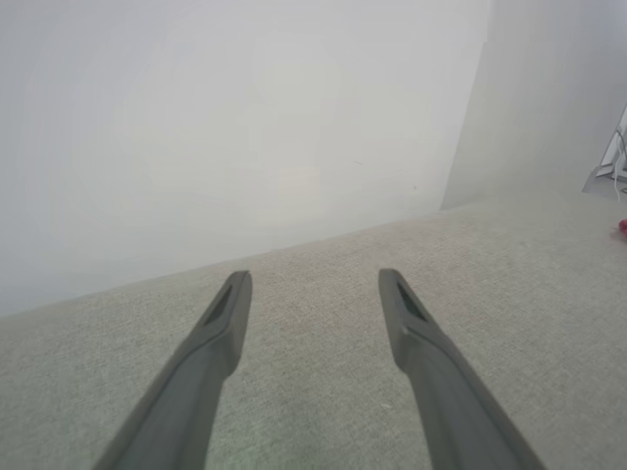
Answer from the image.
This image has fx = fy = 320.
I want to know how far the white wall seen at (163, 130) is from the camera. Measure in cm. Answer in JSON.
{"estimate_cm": 38}
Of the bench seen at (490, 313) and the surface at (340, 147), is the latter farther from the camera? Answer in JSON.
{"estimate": true}
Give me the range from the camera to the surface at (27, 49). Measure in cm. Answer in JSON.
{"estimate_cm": 28}
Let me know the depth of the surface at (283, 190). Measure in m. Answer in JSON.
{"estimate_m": 0.50}
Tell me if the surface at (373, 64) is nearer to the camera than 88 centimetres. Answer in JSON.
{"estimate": true}
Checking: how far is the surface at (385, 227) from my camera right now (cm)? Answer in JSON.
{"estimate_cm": 36}
